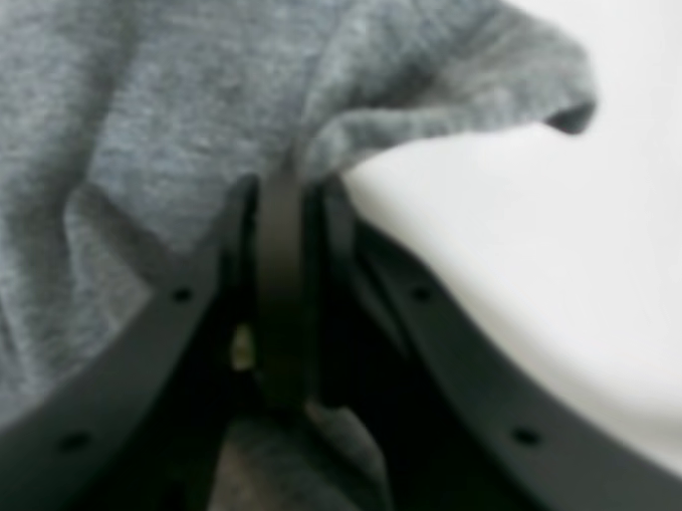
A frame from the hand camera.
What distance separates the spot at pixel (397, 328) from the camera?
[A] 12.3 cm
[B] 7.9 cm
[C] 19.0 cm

B

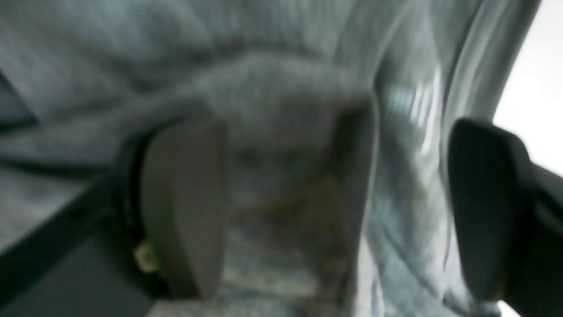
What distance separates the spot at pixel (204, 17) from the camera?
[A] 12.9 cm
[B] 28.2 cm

A

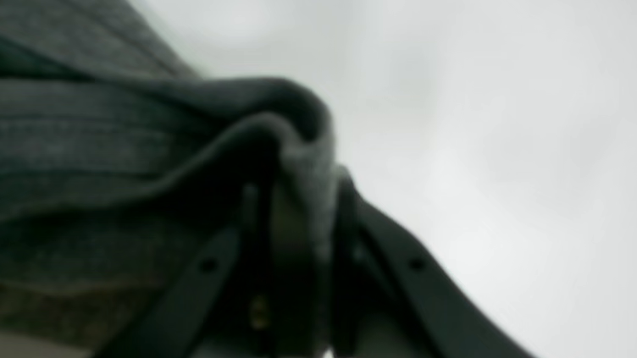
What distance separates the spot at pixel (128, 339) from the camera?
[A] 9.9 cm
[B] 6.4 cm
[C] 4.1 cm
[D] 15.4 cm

B

